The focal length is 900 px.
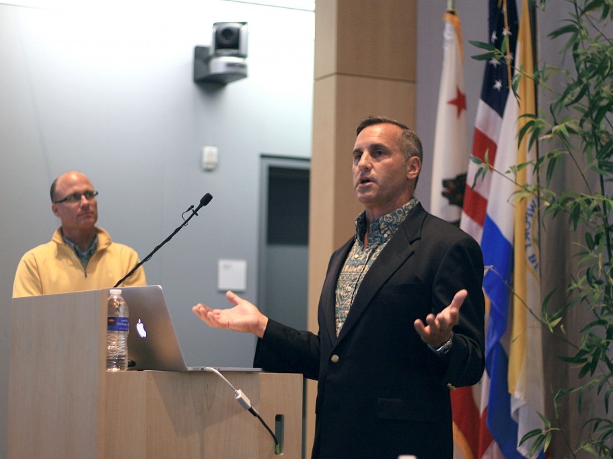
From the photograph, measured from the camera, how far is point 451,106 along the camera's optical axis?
3.78m

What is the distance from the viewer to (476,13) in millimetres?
4093

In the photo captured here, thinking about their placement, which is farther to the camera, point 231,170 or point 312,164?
point 231,170

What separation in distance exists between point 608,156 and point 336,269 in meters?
0.89

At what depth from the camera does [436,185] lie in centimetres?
374

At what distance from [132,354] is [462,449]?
1.63 metres

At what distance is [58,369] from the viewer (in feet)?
7.53

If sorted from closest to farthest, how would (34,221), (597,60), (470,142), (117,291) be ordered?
(117,291) < (597,60) < (470,142) < (34,221)

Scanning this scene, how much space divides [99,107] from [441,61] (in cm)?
244

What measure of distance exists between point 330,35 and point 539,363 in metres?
1.86

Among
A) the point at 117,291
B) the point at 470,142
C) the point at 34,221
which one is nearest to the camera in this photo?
the point at 117,291

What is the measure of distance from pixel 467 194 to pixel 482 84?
1.81 feet

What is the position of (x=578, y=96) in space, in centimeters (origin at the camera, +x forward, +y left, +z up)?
(269, -81, 40)

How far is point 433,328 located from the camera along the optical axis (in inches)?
78.8

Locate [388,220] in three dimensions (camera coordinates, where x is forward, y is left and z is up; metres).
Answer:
(2.46, -0.22, 0.02)

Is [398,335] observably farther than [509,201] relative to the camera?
No

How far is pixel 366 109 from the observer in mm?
4250

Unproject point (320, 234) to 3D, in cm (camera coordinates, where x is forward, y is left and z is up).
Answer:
(425, -7, -3)

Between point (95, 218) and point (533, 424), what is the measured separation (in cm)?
226

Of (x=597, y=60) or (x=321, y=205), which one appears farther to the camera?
(x=321, y=205)

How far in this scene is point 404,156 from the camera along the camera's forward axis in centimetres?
252

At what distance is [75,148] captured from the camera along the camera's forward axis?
5.67 metres

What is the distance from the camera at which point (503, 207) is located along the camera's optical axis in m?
3.37
